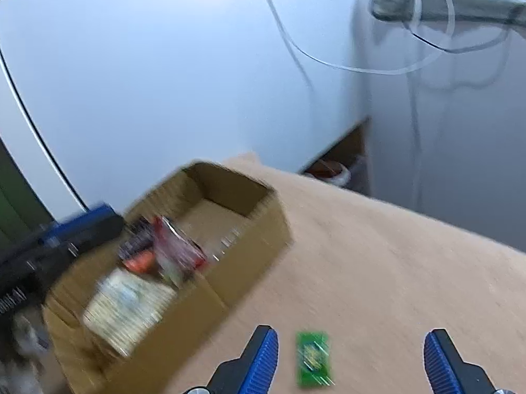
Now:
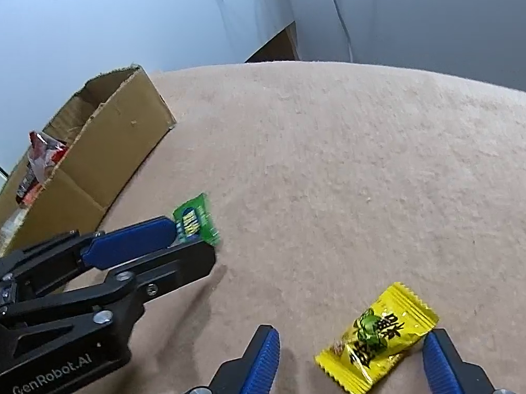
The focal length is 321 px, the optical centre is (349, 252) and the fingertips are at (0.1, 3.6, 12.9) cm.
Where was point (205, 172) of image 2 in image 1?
[329, 308]
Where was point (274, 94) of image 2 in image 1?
[386, 246]
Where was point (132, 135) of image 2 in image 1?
[260, 249]
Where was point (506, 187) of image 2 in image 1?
out of view
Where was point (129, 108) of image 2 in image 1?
[263, 229]
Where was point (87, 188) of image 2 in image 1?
[220, 293]
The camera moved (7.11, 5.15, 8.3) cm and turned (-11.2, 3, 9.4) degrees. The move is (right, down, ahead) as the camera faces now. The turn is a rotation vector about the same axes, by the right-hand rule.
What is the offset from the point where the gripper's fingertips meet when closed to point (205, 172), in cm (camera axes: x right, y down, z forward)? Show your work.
In image 1: (329, 308)
Lens distortion: too large to triangulate
Depth ≈ 19.7 cm
Right of the camera ≈ -9.8 cm
Down from the camera ≈ -5.4 cm
Offset = (right, down, depth) - fingertips = (-9.8, -5.4, 19.7) - (0.1, 3.6, 12.9) = (-9.9, -9.0, 6.8) cm
Between the fingers? no
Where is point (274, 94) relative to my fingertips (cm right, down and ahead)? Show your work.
In image 1: (386, 246)
Lens distortion: too large to triangulate
Depth ≈ 22.2 cm
Right of the camera ≈ -5.8 cm
Down from the camera ≈ -12.2 cm
Offset = (right, down, depth) - fingertips = (-5.8, -12.2, 22.2) - (0.1, 3.6, 12.9) = (-5.9, -15.8, 9.3) cm
Between the fingers? no
